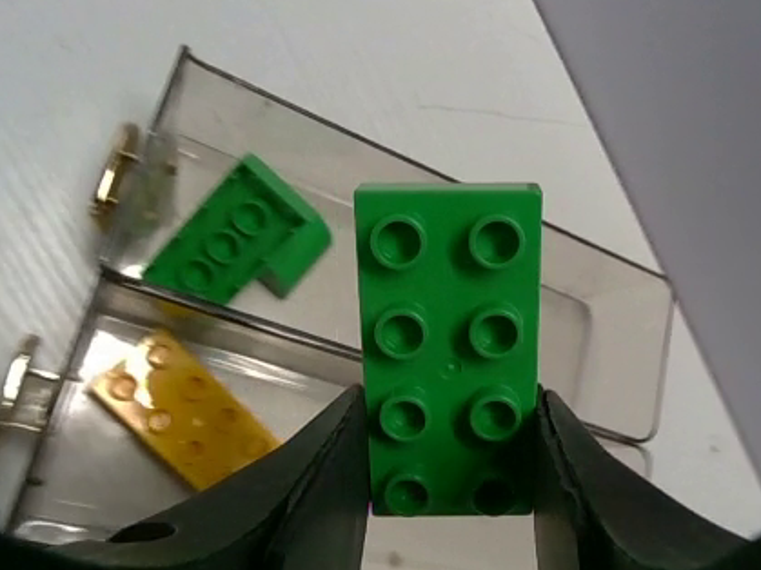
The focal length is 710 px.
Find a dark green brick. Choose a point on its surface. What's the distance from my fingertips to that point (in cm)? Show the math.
Where the fingertips would meet: pixel (453, 404), depth: about 14.9 cm
Dark green brick: pixel (240, 235), depth: about 26.4 cm
Forward = object depth - fingertip depth = 26.4 - 14.9 = 11.5 cm
Right of the fingertips: about -8.4 cm
Down from the fingertips: about -5.0 cm
Distance = sqrt(forward^2 + right^2 + down^2) = sqrt(11.5^2 + (-8.4)^2 + (-5.0)^2) = 15.1 cm
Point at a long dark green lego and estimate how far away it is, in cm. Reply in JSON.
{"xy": [447, 342], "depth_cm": 12.8}
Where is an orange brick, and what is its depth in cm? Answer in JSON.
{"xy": [189, 409], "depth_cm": 25.4}
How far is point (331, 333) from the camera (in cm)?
30.8
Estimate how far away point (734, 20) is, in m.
0.314
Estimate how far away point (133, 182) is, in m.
0.213
